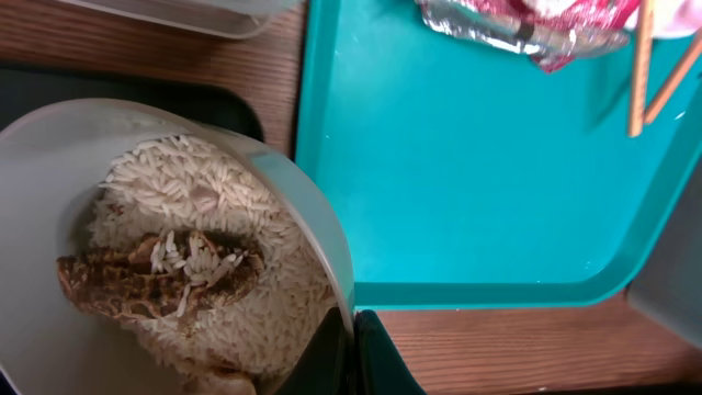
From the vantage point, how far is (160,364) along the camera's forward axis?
0.436 feet

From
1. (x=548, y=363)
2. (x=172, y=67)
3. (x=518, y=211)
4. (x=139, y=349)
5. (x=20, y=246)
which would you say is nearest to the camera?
(x=20, y=246)

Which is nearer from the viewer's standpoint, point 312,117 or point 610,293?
point 312,117

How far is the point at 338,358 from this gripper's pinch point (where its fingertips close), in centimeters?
2.9

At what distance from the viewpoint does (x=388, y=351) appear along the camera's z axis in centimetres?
6.9

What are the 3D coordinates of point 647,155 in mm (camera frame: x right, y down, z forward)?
(231, -34, 275)

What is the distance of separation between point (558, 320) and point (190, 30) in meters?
0.38

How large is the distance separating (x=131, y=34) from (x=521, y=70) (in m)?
0.23

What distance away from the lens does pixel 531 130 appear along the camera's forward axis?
9.62 inches

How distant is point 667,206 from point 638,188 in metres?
0.02

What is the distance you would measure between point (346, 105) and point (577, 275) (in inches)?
10.08

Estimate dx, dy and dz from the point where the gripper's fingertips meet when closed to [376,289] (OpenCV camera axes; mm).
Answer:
(19, 33, 168)

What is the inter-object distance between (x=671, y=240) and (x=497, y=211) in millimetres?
171

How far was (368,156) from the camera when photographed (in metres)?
0.23

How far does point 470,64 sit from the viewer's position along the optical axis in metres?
0.22

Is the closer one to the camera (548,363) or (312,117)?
(312,117)

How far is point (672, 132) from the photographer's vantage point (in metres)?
0.27

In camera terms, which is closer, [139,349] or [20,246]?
[20,246]

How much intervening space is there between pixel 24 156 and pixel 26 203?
0.058ft

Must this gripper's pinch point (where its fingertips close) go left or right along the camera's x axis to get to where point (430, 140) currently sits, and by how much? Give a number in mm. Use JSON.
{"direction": "right", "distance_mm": 52}

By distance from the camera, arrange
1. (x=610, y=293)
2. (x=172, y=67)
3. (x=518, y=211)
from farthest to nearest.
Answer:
(x=610, y=293), (x=518, y=211), (x=172, y=67)

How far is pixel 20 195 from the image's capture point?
9.9 centimetres

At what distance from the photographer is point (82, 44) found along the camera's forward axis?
17.5cm

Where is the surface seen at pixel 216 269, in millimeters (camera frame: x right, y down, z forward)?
(-45, 23, 117)

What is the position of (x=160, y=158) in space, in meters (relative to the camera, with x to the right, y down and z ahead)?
(-0.063, -0.013, 0.117)

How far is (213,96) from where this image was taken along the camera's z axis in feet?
0.64

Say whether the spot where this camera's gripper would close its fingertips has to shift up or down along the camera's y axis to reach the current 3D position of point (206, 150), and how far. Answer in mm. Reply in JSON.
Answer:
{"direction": "up", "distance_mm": 49}
